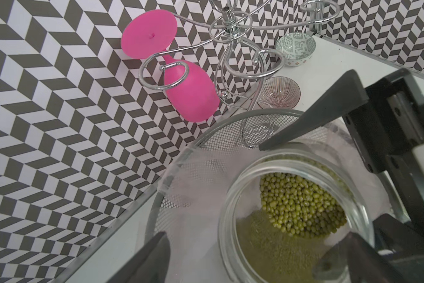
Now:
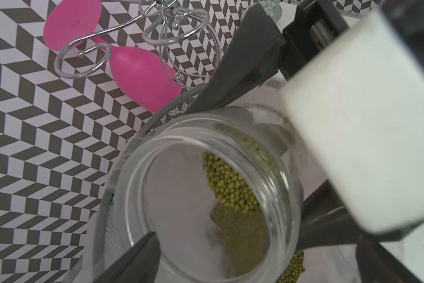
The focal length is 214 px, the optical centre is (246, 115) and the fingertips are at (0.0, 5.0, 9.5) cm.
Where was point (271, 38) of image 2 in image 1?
[362, 99]
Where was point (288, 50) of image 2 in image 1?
[362, 107]
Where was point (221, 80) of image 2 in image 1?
[308, 126]
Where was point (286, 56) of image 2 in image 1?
[357, 110]
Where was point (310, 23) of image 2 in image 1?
[391, 92]
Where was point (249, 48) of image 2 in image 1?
[341, 103]
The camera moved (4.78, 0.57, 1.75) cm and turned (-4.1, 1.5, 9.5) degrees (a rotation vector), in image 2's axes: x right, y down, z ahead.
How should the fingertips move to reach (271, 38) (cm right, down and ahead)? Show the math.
Same point in image 1: (362, 99)
Lens distortion: small
With the camera's turn undone = (362, 99) rotated by (4.1, -1.5, -9.5) degrees = (351, 65)
Parallax in x = 351 - 271 = 80 px
Pixels from centre = 351 - 246 = 105 px
Depth = (focal length * move right - pixels from centre * move ahead) / parallax = (214 * 4.78 - 105 * 1.75) / 80 = (1022.92 - 183.75) / 80 = 839.17 / 80 = 10.5 cm
Right of the camera = (x - centre x) * depth / focal length = (271 - 246) * 10.5 / 214 = 1.2 cm
Down from the camera = (y - centre y) * depth / focal length = (38 - 115) * 10.5 / 214 = -3.8 cm
Offset = (right, down, depth) - fingertips = (1.2, -3.8, 10.5) - (0.0, 5.0, 9.5) = (1.2, -8.8, 1.0) cm
Between the fingers? no
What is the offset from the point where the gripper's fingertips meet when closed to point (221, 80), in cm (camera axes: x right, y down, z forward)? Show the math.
Same point in image 1: (308, 126)
Lens distortion: small
With the camera's turn undone = (308, 126) rotated by (4.1, -1.5, -9.5) degrees = (302, 101)
Parallax in x = 302 - 221 = 81 px
Pixels from centre = 302 - 246 = 56 px
Depth = (focal length * move right - pixels from centre * move ahead) / parallax = (214 * 4.78 - 56 * 1.75) / 81 = (1022.92 - 98) / 81 = 924.92 / 81 = 11.4 cm
Right of the camera = (x - centre x) * depth / focal length = (221 - 246) * 11.4 / 214 = -1.3 cm
Down from the camera = (y - centre y) * depth / focal length = (80 - 115) * 11.4 / 214 = -1.9 cm
Offset = (right, down, depth) - fingertips = (-1.3, -1.9, 11.4) - (0.0, 5.0, 9.5) = (-1.3, -6.9, 1.9) cm
Between the fingers? no
